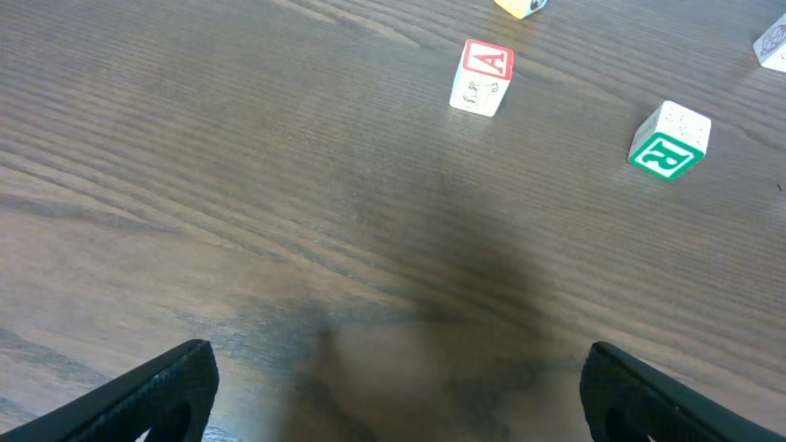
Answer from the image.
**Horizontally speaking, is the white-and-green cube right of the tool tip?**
yes

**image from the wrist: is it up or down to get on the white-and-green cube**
Camera frame says up.

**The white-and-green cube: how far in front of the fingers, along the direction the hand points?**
Looks like 15.5 cm.

